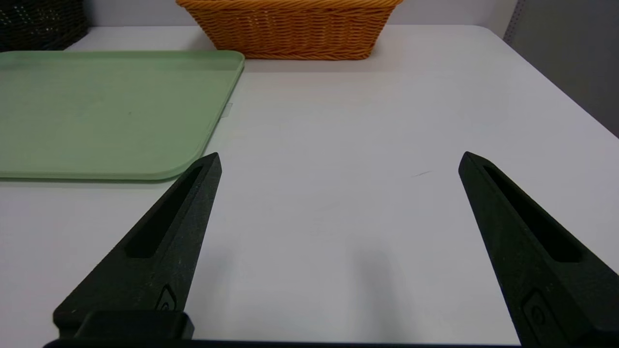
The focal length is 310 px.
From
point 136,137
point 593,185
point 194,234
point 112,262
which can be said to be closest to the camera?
point 112,262

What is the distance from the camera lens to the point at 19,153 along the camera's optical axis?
0.30 m

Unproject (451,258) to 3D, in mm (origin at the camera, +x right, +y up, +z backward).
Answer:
(93, -55, -207)

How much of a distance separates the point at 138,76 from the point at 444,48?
44.6 centimetres

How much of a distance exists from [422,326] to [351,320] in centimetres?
4.0

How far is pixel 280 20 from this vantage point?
1.318 feet

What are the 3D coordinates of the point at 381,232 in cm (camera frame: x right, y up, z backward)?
(5.0, -4.0, -22.6)

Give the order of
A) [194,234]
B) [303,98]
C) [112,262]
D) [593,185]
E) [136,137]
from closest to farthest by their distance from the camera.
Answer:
[112,262]
[194,234]
[593,185]
[136,137]
[303,98]

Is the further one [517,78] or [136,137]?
[517,78]

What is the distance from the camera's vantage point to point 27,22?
1.451ft

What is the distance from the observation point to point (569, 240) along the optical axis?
0.08 meters

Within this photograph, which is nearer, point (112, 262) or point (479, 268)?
point (112, 262)

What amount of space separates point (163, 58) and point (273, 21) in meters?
0.18

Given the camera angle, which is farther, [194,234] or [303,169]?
[303,169]

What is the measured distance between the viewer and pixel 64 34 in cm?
49.9

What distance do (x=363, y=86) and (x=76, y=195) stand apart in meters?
0.32

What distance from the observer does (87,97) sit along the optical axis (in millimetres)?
376

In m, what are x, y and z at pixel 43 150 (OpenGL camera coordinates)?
(-0.261, 0.025, -0.302)

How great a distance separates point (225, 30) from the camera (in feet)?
1.38

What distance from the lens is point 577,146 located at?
0.30 metres

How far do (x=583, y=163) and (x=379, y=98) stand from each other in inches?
8.01

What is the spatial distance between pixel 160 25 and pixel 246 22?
0.891 ft

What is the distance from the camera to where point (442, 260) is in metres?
0.21
